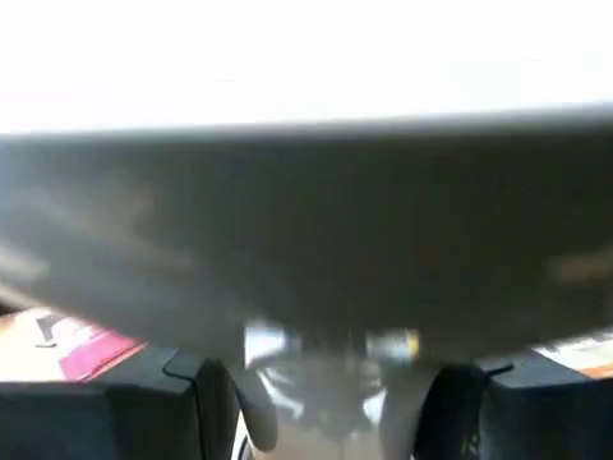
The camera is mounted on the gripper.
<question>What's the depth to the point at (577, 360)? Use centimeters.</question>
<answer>Approximately 25.6cm.</answer>
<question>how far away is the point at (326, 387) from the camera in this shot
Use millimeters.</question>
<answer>Approximately 71mm.</answer>
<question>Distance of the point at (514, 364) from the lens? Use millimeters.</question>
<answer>Approximately 64mm.</answer>
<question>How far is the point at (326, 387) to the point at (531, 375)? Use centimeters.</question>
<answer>Approximately 3.1cm.</answer>
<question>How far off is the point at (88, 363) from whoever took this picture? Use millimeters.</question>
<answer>Approximately 289mm.</answer>
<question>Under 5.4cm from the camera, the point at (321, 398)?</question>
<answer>Nope.</answer>
